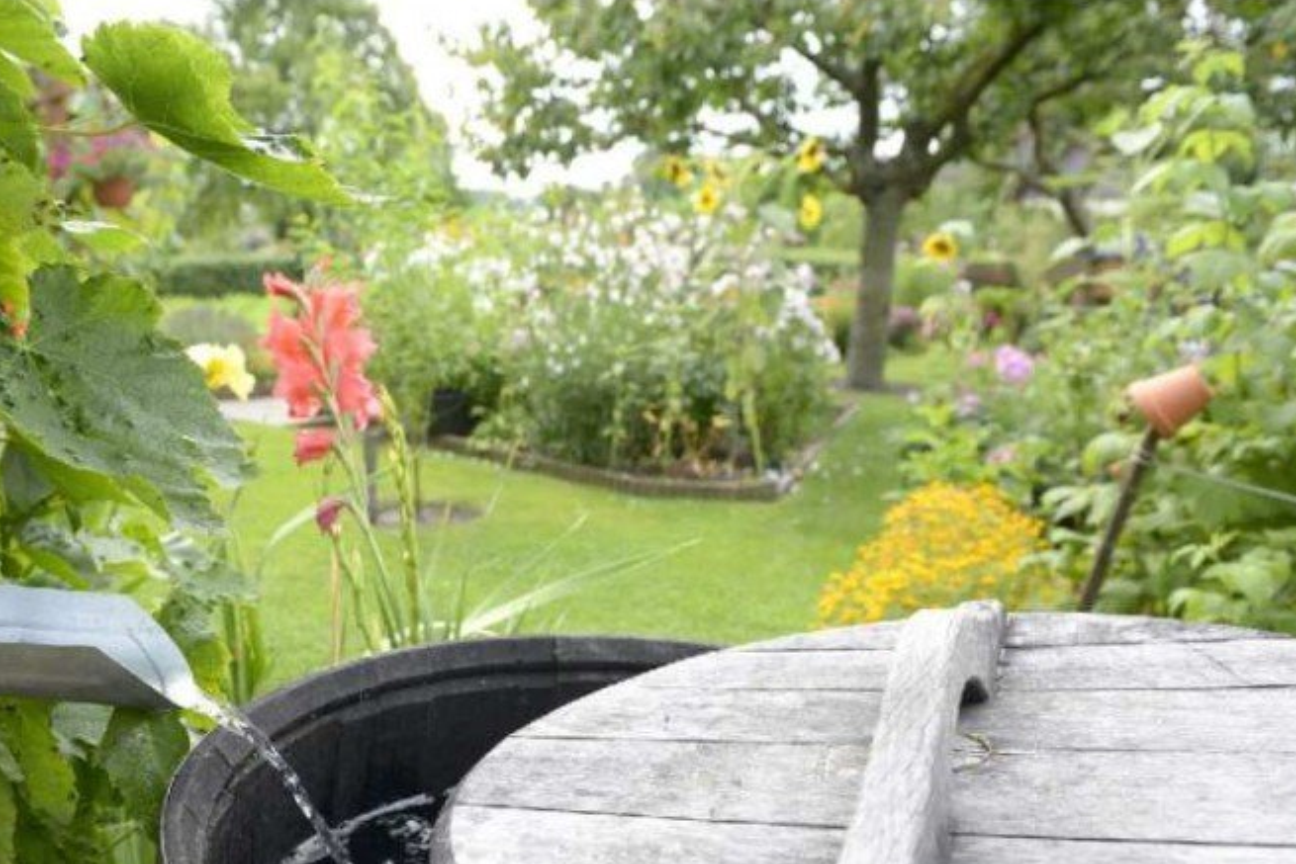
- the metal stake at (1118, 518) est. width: 0.02 meters
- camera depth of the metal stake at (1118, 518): 2.49 meters
